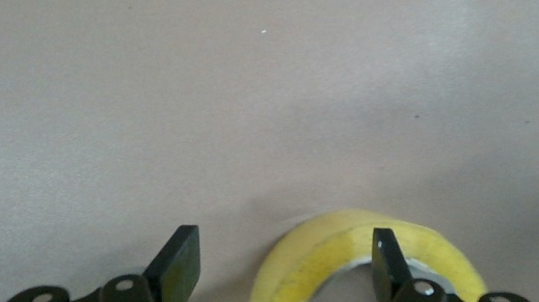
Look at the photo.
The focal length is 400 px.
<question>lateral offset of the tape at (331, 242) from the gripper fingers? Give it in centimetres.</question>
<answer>Approximately 1.9 centimetres right.</answer>
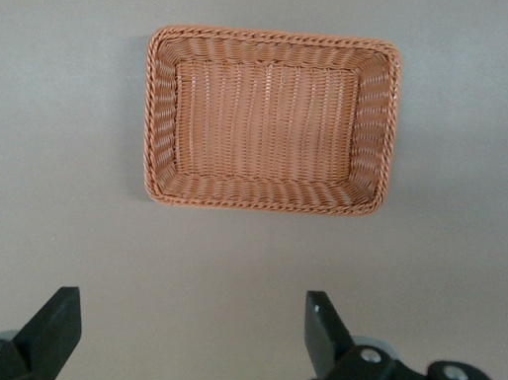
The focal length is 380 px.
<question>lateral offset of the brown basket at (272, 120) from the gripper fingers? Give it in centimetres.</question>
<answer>Approximately 9.3 centimetres right.</answer>
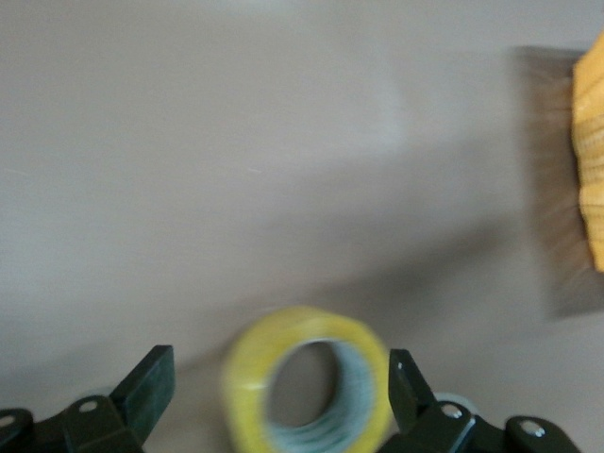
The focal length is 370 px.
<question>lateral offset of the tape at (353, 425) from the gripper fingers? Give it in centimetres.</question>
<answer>Approximately 4.6 centimetres right.</answer>
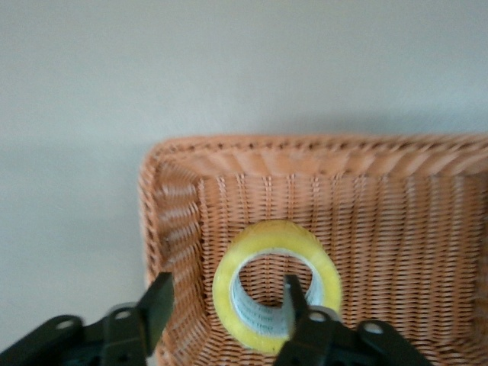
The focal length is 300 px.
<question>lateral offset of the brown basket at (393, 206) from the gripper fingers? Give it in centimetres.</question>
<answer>Approximately 15.3 centimetres right.</answer>
